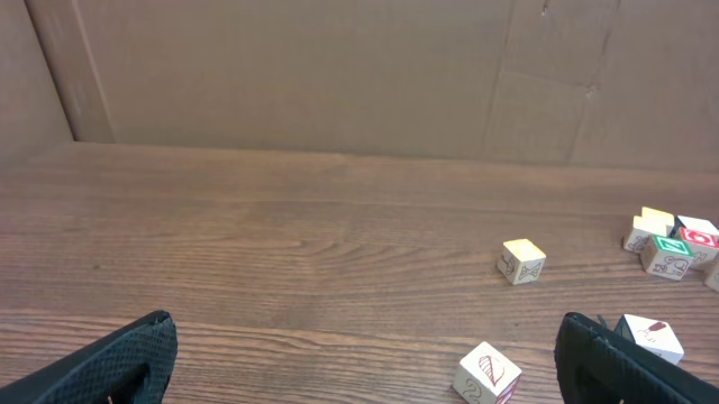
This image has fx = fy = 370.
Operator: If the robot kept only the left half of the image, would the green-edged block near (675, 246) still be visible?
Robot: no
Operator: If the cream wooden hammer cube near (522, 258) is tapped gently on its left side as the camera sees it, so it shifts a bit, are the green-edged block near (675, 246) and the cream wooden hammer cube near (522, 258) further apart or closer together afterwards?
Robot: closer together
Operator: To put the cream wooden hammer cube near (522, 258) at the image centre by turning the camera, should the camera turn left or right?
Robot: right
